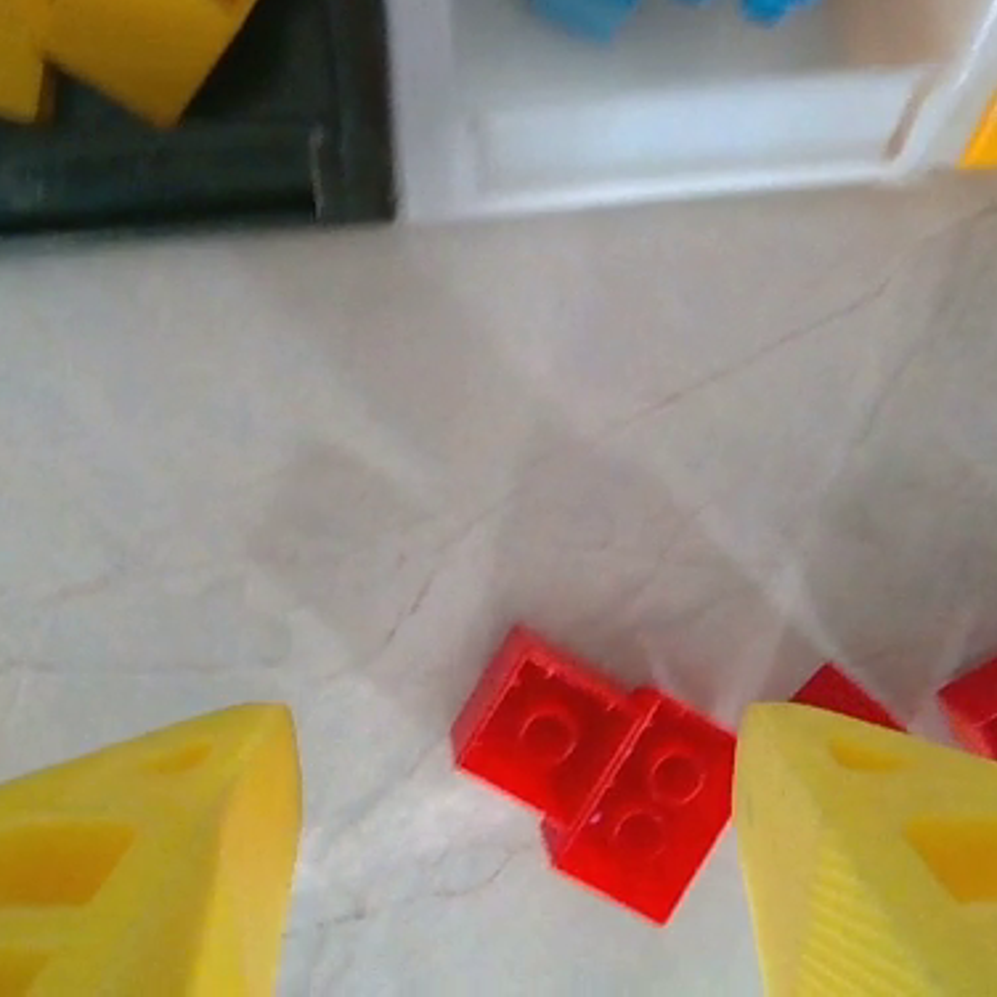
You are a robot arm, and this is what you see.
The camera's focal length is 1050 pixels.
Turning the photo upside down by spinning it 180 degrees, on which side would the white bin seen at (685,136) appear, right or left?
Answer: left
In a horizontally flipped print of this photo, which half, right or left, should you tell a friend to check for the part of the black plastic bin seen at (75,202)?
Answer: right
